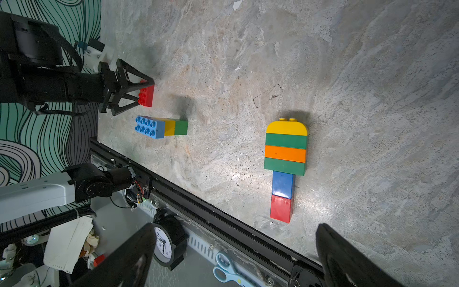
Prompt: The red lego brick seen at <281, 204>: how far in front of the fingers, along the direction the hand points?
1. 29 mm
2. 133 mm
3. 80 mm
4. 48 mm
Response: 2.

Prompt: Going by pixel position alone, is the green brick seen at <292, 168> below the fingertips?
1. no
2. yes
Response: 1.

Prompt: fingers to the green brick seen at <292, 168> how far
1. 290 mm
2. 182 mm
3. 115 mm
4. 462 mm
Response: 2.

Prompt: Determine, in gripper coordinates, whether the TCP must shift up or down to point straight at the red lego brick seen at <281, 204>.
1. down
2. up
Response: 1.

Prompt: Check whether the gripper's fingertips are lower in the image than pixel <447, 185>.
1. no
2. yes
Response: 2.

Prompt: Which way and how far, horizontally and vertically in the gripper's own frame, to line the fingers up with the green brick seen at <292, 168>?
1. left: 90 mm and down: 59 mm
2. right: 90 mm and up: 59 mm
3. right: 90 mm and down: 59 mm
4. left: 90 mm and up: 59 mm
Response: 3.

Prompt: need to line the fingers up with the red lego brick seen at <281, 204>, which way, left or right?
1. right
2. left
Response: 1.

